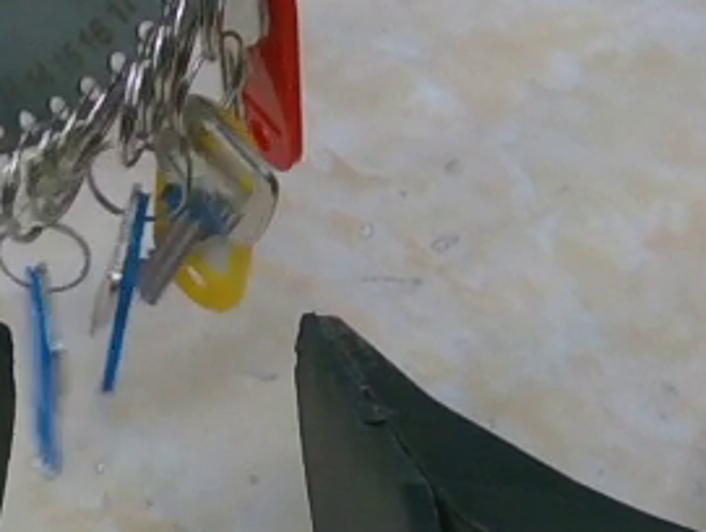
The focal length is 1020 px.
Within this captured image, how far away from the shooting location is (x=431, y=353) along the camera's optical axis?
1.009 feet

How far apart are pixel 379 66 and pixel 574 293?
0.122 meters

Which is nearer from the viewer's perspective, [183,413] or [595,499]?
[595,499]

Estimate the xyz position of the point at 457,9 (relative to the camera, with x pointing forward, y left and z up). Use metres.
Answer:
(0.431, -0.042, 0.107)

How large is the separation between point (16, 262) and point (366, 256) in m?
0.110

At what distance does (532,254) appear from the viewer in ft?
1.118

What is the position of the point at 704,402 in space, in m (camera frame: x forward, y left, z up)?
(0.310, -0.098, -0.038)

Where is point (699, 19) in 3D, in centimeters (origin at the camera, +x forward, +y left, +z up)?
(44.7, -14.3, 10.4)

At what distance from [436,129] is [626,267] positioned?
8.2cm

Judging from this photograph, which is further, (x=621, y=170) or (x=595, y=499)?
(x=621, y=170)

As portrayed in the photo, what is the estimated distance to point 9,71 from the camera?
158mm

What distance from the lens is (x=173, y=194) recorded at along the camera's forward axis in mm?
159

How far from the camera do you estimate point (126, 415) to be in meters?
0.277

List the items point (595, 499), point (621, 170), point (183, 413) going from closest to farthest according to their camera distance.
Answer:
point (595, 499), point (183, 413), point (621, 170)

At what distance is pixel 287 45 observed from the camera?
0.159 m

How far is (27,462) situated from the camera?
0.263 m

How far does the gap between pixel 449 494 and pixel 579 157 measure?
0.303m

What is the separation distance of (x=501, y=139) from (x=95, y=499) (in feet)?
0.650

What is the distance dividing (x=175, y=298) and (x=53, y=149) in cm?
15.0

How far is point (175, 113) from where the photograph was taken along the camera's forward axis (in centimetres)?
14.8

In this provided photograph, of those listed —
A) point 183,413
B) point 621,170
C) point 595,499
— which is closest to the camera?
point 595,499

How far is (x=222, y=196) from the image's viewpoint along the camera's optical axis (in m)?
0.160
